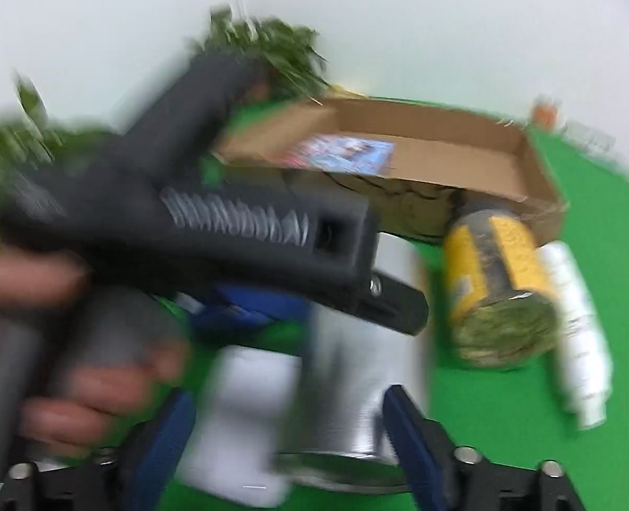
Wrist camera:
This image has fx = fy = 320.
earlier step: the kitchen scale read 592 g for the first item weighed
The can at [363, 386] from the point at [493, 286], distance in millimeters? Just the number.
116
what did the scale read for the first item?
592 g
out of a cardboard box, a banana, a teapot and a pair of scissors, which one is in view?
box
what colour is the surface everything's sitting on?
green
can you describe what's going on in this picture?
a hand is holding up a blurry black tool-like object with pale lettering, close to the camera. behind it are a shiny silver cylinder, a yellow and black cylinder, a white object and an open cardboard box. there are some leafy plants at the back near a pale wall.
